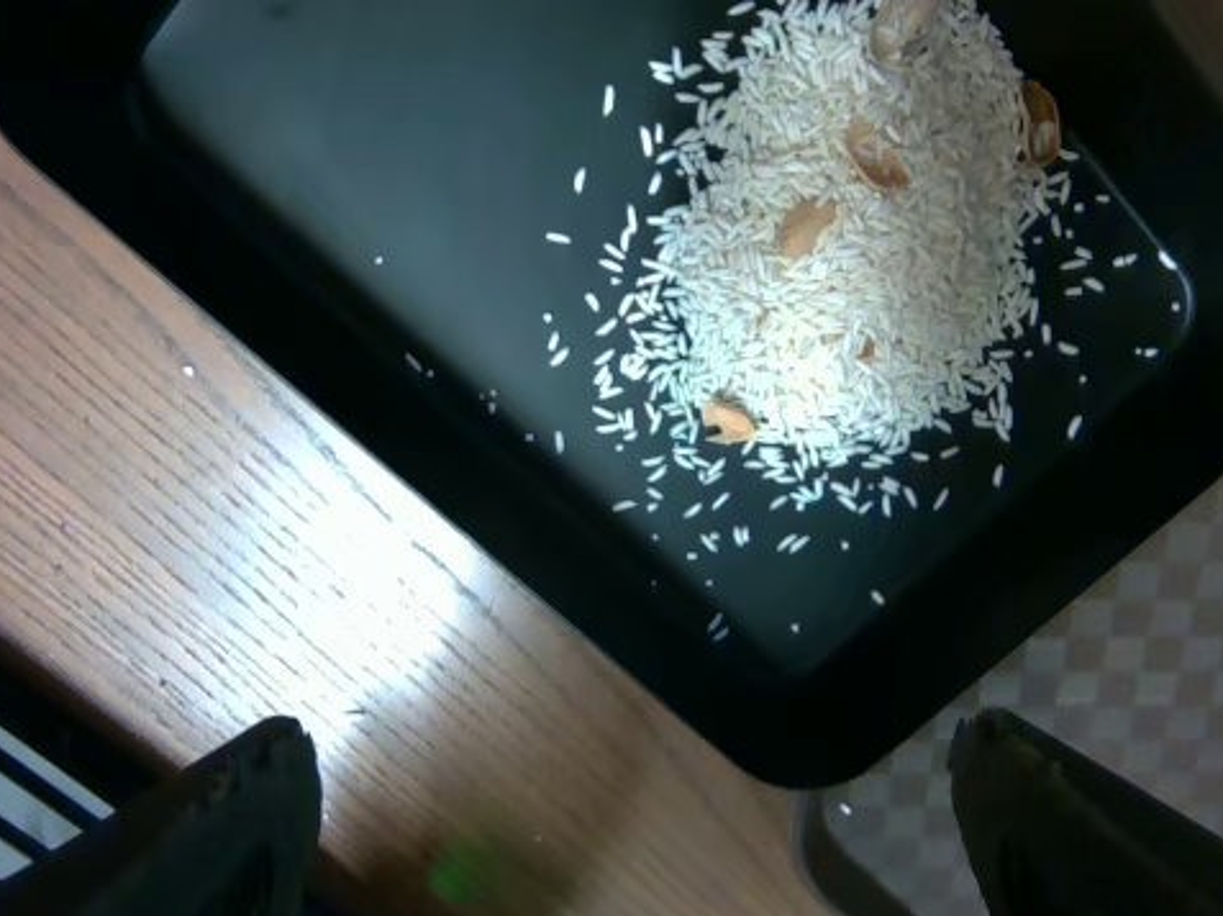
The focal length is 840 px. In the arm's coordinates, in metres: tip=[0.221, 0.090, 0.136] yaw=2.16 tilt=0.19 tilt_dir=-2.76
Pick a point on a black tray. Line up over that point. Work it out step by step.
Black tray: pixel (398, 116)
Spot straight below the gripper: (606, 444)
Error right in the image ≈ -0.052 m
Error up in the image ≈ 0.085 m
Image right, in the arm's axes = (cos(yaw), sin(yaw)) = (cos(2.16), sin(2.16)) = (-0.556, 0.831)
Image up, in the arm's axes = (-sin(yaw), cos(yaw)) = (-0.831, -0.556)
Move = error right × image right + error up × image up = -0.052 × (-0.556, 0.831) + 0.085 × (-0.831, -0.556) = (-0.042, -0.090) m
Goal = tip + move = (0.221, 0.090) + (-0.042, -0.090) = (0.179, 0.000) m
Length of the move = √((-0.042)² + (-0.090)²) = 0.099 m
Already lined up (within 0.02 m)? 0.099 ≥ 0.02, so no
